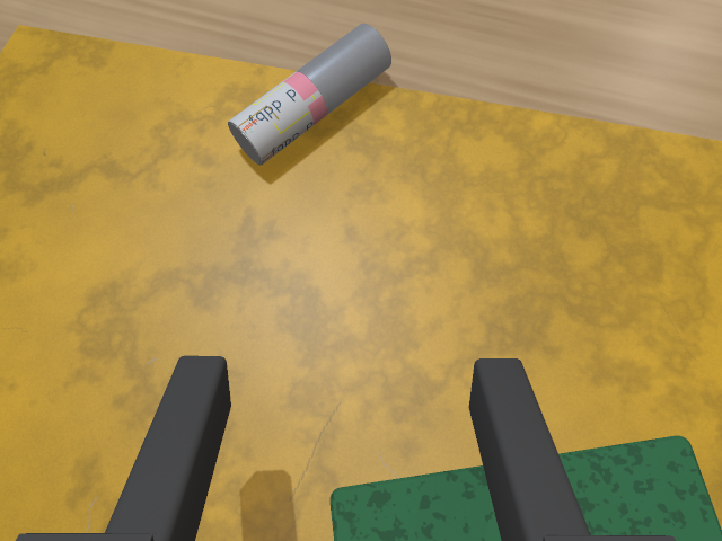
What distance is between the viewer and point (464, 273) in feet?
0.731

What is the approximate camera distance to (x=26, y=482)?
0.668 ft

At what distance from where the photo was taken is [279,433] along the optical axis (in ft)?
0.669

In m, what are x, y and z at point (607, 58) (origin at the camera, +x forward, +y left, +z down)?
(0.261, -0.105, -0.090)

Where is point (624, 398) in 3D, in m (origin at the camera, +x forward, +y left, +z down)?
(0.200, -0.086, 0.042)

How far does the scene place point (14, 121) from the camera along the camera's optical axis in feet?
0.885

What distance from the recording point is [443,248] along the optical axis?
8.96 inches

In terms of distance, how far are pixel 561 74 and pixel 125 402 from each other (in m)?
0.215

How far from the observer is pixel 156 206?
0.245 m

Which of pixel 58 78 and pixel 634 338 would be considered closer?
pixel 634 338

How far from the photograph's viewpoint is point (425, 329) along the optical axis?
0.215 m

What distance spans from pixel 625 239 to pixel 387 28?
5.52 inches

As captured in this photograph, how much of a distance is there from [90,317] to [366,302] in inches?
4.02

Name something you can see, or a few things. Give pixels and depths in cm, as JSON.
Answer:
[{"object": "battery", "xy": [310, 94], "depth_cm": 23.9}]

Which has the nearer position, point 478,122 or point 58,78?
point 478,122

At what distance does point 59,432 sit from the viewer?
0.689ft

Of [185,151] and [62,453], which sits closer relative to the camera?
[62,453]

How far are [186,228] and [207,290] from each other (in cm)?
2.9
